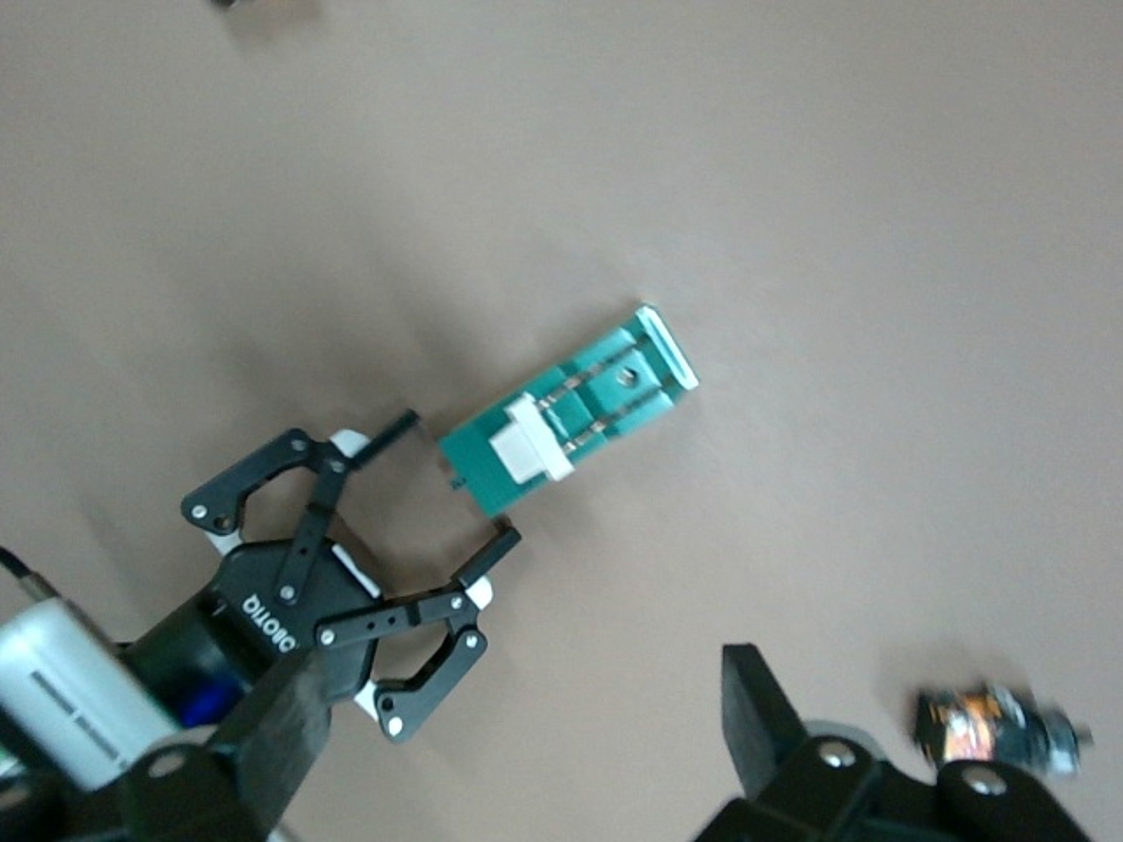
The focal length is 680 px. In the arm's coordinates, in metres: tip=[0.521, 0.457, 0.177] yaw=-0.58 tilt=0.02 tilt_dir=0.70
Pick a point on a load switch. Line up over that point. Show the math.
Load switch: pixel (565, 413)
Spot straight below the gripper: (539, 506)
Gap right in the picture ≈ 0.014 m
Gap up in the picture ≈ 0.051 m
Picture right, in the arm's axes = (cos(yaw), sin(yaw)) = (cos(-0.58), sin(-0.58)) = (0.836, -0.548)
Picture up, in the arm's axes = (-sin(yaw), cos(yaw)) = (0.548, 0.836)
Move = gap right · picture right + gap up · picture up = 0.014 · (0.836, -0.548) + 0.051 · (0.548, 0.836) = (0.040, 0.035) m
New position = tip + move = (0.521, 0.457) + (0.040, 0.035) = (0.561, 0.492) m
Length of the move = √(0.040² + 0.035²) = 0.053 m
Lined up to begin with (within 0.02 m)? 0.053 ≥ 0.02, so no
